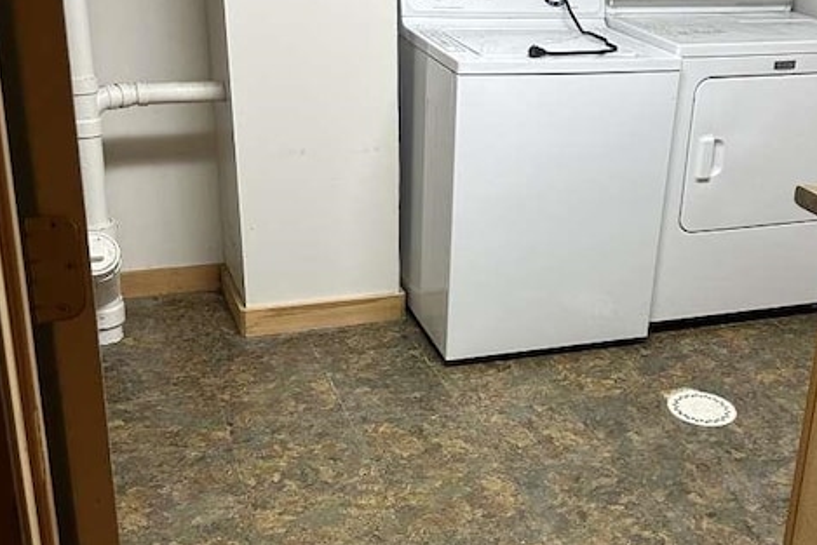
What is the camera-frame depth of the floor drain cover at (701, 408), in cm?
288.5
